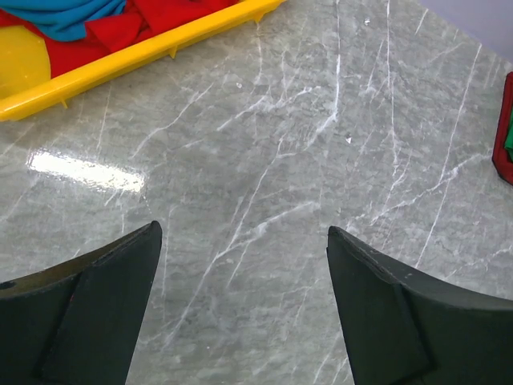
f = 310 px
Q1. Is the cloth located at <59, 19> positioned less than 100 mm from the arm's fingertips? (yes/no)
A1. No.

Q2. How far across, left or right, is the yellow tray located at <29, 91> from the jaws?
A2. Left by 178 mm.

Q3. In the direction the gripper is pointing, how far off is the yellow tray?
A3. 139 mm.

